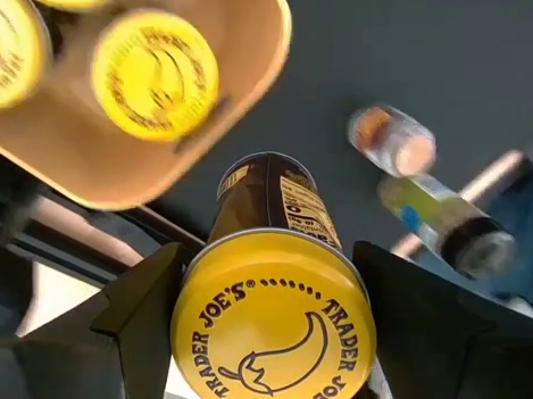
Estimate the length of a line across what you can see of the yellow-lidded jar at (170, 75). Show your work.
Actual size: about 4.9 cm
Opposite edges: (91, 75), (217, 75)
Size in the image = 217 - 91 = 126 px
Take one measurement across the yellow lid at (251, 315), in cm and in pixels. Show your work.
Actual size: about 4.3 cm
Opposite edges: (174, 315), (371, 315)
Size in the image = 371 - 174 = 197 px
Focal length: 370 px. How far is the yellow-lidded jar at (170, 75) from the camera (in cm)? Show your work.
Distance from the camera = focal length * actual size / size in the image = 370 * 4.9 / 126 = 14.4 cm
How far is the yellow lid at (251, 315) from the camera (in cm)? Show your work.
Distance from the camera = focal length * actual size / size in the image = 370 * 4.3 / 197 = 8.1 cm
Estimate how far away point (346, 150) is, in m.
0.303
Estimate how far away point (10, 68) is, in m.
0.128
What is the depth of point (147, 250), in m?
0.279
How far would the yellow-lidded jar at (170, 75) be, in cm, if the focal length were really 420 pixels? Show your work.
Distance from the camera = focal length * actual size / size in the image = 420 * 4.9 / 126 = 16.3 cm
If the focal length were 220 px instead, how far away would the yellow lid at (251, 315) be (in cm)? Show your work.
Distance from the camera = focal length * actual size / size in the image = 220 * 4.3 / 197 = 4.8 cm
